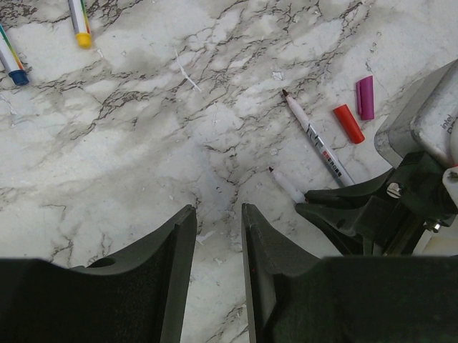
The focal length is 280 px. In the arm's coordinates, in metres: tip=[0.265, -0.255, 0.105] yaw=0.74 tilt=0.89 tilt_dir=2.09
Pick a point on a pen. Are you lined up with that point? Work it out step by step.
Pen: at (328, 153)
Spot straight below the gripper: (193, 195)
Error right in the picture ≈ 0.122 m
Error up in the picture ≈ 0.036 m
Picture right, in the arm's axes = (cos(yaw), sin(yaw)) = (cos(0.74), sin(0.74)) = (0.738, 0.674)
Picture up, in the arm's axes = (-sin(yaw), cos(yaw)) = (-0.674, 0.738)
Move = error right * picture right + error up * picture up = 0.122 * (0.738, 0.674) + 0.036 * (-0.674, 0.738) = (0.066, 0.109) m
Target = tip + move = (0.265, -0.255) + (0.066, 0.109) = (0.331, -0.146) m
Distance to move = sqrt(0.066^2 + 0.109^2) = 0.127 m
Lined up (within 0.02 m)? 0.127 >= 0.02, so no
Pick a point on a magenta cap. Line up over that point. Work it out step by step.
Magenta cap: at (365, 86)
Spot straight below the gripper: (193, 195)
Error right in the picture ≈ 0.162 m
Error up in the picture ≈ 0.102 m
Picture right, in the arm's axes = (cos(yaw), sin(yaw)) = (cos(0.74), sin(0.74)) = (0.738, 0.674)
Picture up, in the arm's axes = (-sin(yaw), cos(yaw)) = (-0.674, 0.738)
Move = error right * picture right + error up * picture up = 0.162 * (0.738, 0.674) + 0.102 * (-0.674, 0.738) = (0.051, 0.184) m
Target = tip + move = (0.265, -0.255) + (0.051, 0.184) = (0.316, -0.071) m
Distance to move = sqrt(0.051^2 + 0.184^2) = 0.191 m
Lined up to begin with (within 0.02 m)? 0.191 >= 0.02, so no
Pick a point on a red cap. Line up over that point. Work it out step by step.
Red cap: at (342, 112)
Spot straight below the gripper: (193, 195)
Error right in the picture ≈ 0.137 m
Error up in the picture ≈ 0.075 m
Picture right, in the arm's axes = (cos(yaw), sin(yaw)) = (cos(0.74), sin(0.74)) = (0.738, 0.674)
Picture up, in the arm's axes = (-sin(yaw), cos(yaw)) = (-0.674, 0.738)
Move = error right * picture right + error up * picture up = 0.137 * (0.738, 0.674) + 0.075 * (-0.674, 0.738) = (0.051, 0.148) m
Target = tip + move = (0.265, -0.255) + (0.051, 0.148) = (0.316, -0.107) m
Distance to move = sqrt(0.051^2 + 0.148^2) = 0.157 m
Lined up to begin with (within 0.02 m)? 0.157 >= 0.02, so no
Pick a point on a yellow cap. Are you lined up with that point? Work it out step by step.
Yellow cap: at (83, 38)
Spot straight below the gripper: (193, 195)
Error right in the picture ≈ -0.082 m
Error up in the picture ≈ 0.117 m
Picture right, in the arm's axes = (cos(yaw), sin(yaw)) = (cos(0.74), sin(0.74)) = (0.738, 0.674)
Picture up, in the arm's axes = (-sin(yaw), cos(yaw)) = (-0.674, 0.738)
Move = error right * picture right + error up * picture up = -0.082 * (0.738, 0.674) + 0.117 * (-0.674, 0.738) = (-0.139, 0.031) m
Target = tip + move = (0.265, -0.255) + (-0.139, 0.031) = (0.126, -0.224) m
Distance to move = sqrt((-0.139)^2 + 0.031^2) = 0.142 m
Lined up (within 0.02 m)? 0.142 >= 0.02, so no
